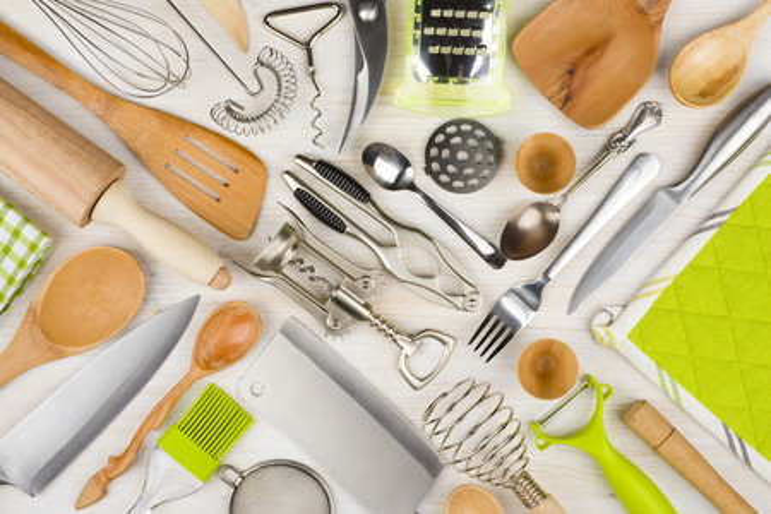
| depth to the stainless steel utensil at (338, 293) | 72 centimetres |
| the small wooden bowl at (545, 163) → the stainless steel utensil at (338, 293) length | 19 centimetres |
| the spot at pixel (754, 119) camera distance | 70 centimetres |
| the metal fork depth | 73 centimetres |
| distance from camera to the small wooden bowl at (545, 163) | 72 centimetres |
